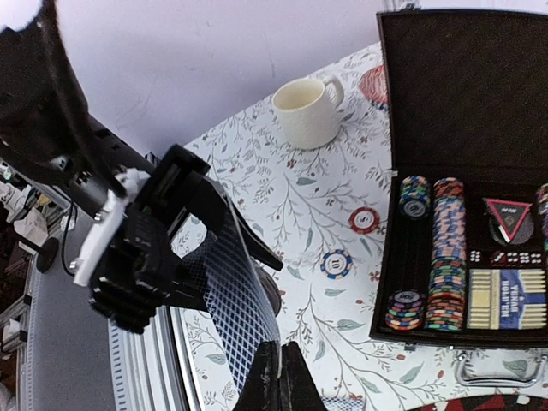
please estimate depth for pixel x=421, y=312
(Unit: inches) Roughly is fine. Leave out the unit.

10

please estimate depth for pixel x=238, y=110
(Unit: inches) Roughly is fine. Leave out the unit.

28

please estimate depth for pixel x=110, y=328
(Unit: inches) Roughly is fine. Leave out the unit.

17

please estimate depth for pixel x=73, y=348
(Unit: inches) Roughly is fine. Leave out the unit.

17

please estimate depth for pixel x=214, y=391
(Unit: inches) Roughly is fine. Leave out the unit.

12

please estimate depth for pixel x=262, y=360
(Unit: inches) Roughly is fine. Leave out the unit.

3

